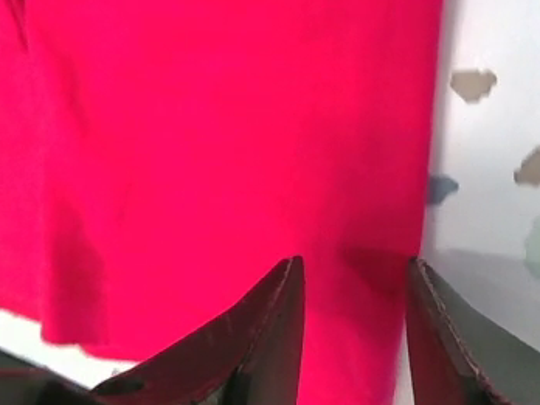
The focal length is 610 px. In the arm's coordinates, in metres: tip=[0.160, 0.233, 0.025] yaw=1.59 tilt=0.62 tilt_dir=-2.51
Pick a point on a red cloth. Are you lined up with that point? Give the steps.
Red cloth: pixel (145, 39)
Spot straight below the gripper: (368, 256)
Error right in the image ≈ -0.062 m
Error up in the image ≈ 0.052 m
Image right, in the arm's axes = (cos(yaw), sin(yaw)) = (cos(1.59), sin(1.59)) = (-0.019, 1.000)
Image up, in the arm's axes = (-sin(yaw), cos(yaw)) = (-1.000, -0.019)
Move = error right · image right + error up · image up = -0.062 · (-0.019, 1.000) + 0.052 · (-1.000, -0.019) = (-0.051, -0.063) m
Goal = tip + move = (0.160, 0.233) + (-0.051, -0.063) = (0.109, 0.170) m
Length of the move = √((-0.051)² + (-0.063)²) = 0.081 m
Lined up (within 0.02 m)? 0.081 ≥ 0.02, so no
